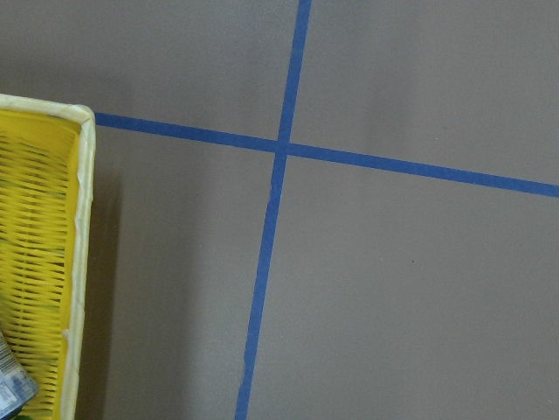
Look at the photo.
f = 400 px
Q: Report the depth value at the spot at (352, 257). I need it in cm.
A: 34.3 centimeters
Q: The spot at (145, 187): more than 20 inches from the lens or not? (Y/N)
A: N
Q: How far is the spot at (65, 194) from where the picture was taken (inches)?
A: 12.1 inches
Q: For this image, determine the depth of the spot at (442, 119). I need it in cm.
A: 34.1 centimeters
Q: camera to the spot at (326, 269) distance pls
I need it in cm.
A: 34.2 centimeters
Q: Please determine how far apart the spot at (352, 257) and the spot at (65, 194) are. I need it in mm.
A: 233 millimeters
